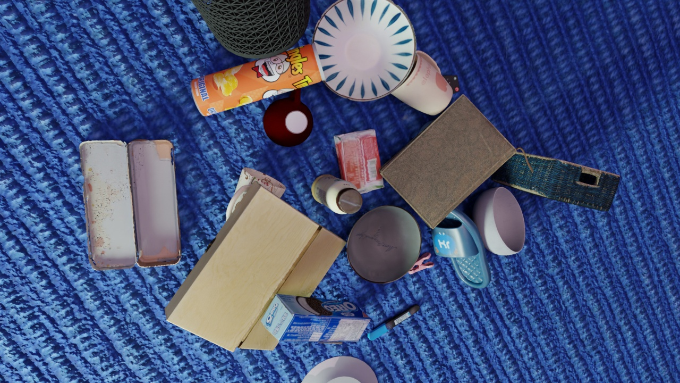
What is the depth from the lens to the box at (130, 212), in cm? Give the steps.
Edge pixels: (132, 141), (131, 267)
Actual size across the line of sight ≈ 21.1 cm
Size in the image = √((132 - 131)² + (267 - 141)²) = 126 px
Focal length ≈ 490 px
Distance = focal length · actual size / size in the image = 490 · 21.1 / 126 = 82.1 cm
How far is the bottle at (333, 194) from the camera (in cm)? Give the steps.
Edge pixels: (312, 182), (361, 206)
Actual size across the line of sight ≈ 9.3 cm
Size in the image = √((361 - 312)² + (206 - 182)²) = 55 px
Distance = focal length · actual size / size in the image = 490 · 9.3 / 55 = 82.9 cm
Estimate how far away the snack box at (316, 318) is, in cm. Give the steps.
Edge pixels: (263, 315), (367, 326)
Actual size across the line of sight ≈ 18.4 cm
Size in the image = √((367 - 263)² + (326 - 315)²) = 105 px
Distance = focal length · actual size / size in the image = 490 · 18.4 / 105 = 85.9 cm
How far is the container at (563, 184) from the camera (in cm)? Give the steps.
Edge pixels: (500, 166), (614, 195)
Actual size across the line of sight ≈ 22.7 cm
Size in the image = √((614 - 500)² + (195 - 166)²) = 118 px
Distance = focal length · actual size / size in the image = 490 · 22.7 / 118 = 94.3 cm
